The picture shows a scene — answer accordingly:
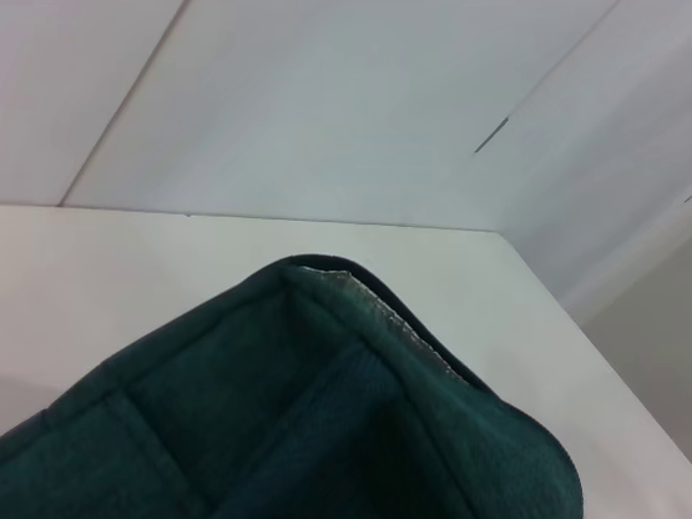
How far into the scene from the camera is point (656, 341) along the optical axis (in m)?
1.592

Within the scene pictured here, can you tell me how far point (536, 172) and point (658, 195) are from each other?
0.412m

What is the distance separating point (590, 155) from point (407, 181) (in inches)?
11.19

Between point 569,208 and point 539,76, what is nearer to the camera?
point 539,76

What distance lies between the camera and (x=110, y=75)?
0.395 metres

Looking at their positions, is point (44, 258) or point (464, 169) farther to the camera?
point (464, 169)

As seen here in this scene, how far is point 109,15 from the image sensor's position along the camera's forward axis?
0.365m

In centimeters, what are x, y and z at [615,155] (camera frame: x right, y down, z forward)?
(31.4, -12.2, 89.4)

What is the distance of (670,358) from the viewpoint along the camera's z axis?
1582mm

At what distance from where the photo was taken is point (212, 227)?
55.6 centimetres

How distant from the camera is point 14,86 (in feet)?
1.214

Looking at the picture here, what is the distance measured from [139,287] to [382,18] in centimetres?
22.2

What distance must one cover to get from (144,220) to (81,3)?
18.2 centimetres

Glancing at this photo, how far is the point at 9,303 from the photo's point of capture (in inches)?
15.42

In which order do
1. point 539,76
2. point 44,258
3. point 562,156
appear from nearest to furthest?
point 44,258, point 539,76, point 562,156

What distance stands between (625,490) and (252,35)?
525mm

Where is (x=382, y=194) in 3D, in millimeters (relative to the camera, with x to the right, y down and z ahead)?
(32, -58, 672)

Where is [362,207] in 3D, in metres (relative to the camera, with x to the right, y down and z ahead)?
(0.014, -0.046, 0.675)

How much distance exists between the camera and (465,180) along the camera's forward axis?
737 mm

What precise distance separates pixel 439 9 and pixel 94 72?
0.734ft

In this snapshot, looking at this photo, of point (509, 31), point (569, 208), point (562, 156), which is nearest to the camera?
point (509, 31)

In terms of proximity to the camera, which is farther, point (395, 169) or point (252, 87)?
point (395, 169)

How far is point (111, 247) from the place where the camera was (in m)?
0.471
